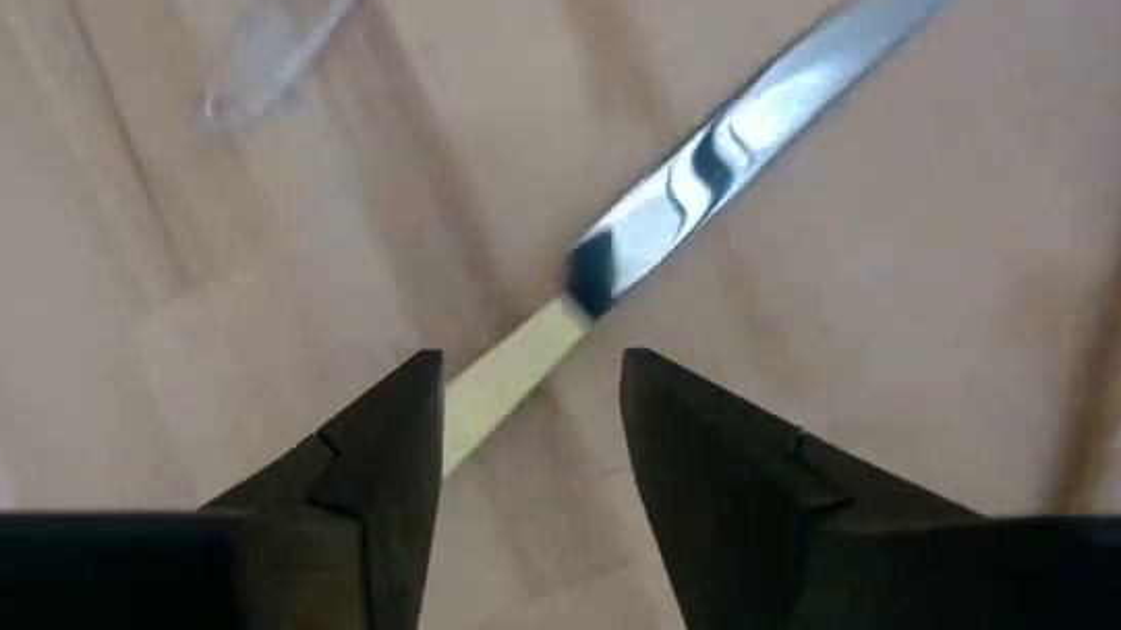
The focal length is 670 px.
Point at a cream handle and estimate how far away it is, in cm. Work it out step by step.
Position in the image: (496, 382)
Edges: (478, 359), (520, 400)
Apparent size = sqrt((520 - 478)^2 + (400 - 359)^2) = 59 px
True size ≈ 1.3 cm
Distance = focal length * true size / apparent size = 670 * 1.3 / 59 = 14.8 cm
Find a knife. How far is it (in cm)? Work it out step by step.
Position in the image: (703, 173)
Edges: (654, 169), (705, 223)
Apparent size = sqrt((705 - 654)^2 + (223 - 169)^2) = 74 px
True size ≈ 1.6 cm
Distance = focal length * true size / apparent size = 670 * 1.6 / 74 = 14.5 cm
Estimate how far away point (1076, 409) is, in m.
0.131
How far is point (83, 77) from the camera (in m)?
0.157
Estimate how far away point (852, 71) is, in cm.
13.4
